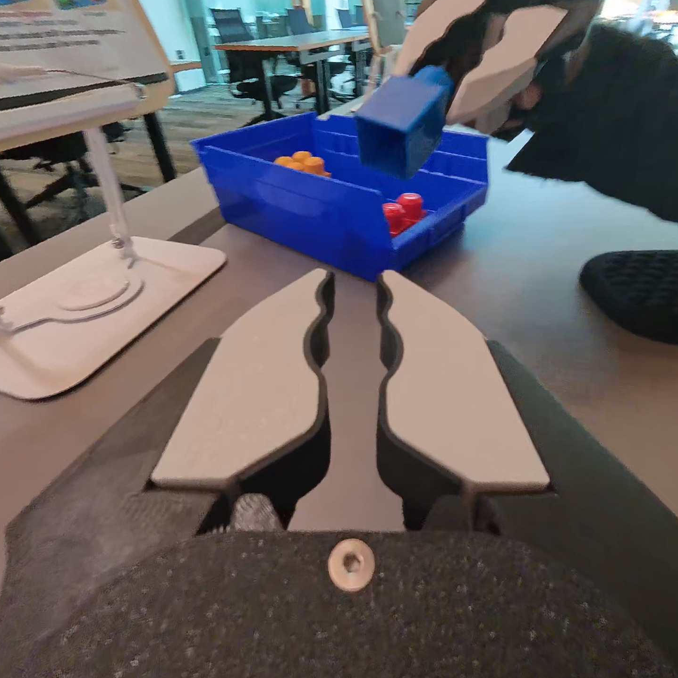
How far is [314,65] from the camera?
3590 millimetres

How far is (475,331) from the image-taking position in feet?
0.316

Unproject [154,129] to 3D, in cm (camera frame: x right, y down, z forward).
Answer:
(-107.3, -124.4, 217.5)

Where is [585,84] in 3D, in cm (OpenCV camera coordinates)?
(18.2, -18.8, 25.2)

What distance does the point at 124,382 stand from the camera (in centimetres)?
30.1

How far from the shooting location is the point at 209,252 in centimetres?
43.4

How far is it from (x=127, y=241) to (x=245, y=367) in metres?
0.410

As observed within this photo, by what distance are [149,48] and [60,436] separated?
1.129 ft

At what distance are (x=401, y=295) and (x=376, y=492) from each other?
0.153m

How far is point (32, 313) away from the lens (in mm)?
361

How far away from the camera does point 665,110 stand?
9.89 inches

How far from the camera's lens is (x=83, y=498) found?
2.53 inches

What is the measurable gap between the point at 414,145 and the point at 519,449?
157mm

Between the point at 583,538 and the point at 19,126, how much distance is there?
14.30 inches

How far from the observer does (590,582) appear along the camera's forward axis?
0.053 m

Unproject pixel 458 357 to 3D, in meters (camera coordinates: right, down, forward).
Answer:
(0.028, 0.004, 0.089)

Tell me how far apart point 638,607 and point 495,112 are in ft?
0.797

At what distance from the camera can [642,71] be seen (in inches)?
9.57
